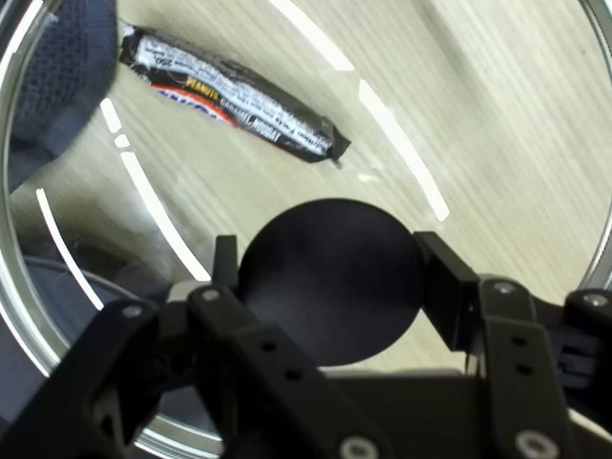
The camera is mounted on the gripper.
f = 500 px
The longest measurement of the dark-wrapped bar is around fourteen centimetres.
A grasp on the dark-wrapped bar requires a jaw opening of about three centimetres.
